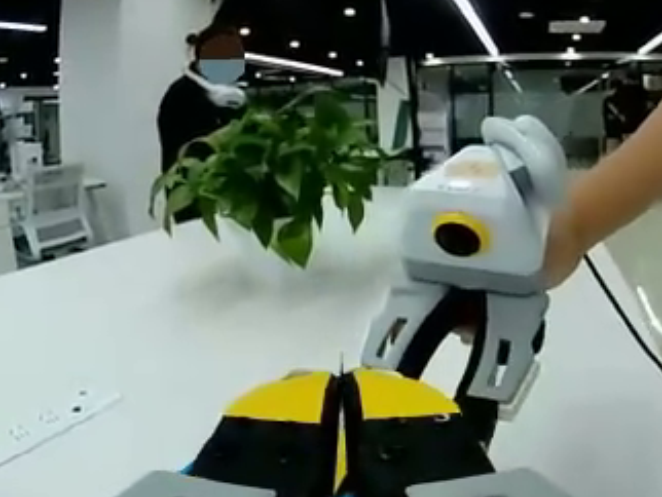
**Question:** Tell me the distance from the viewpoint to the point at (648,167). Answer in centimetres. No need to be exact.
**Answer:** 23

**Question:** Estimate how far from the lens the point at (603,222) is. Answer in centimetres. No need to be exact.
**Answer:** 24

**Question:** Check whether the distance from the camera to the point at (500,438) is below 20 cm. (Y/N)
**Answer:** N

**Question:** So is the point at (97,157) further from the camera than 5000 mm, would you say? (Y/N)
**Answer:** N

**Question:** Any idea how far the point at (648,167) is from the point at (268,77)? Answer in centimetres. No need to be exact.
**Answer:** 528

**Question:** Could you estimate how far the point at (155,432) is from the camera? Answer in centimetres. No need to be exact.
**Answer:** 37

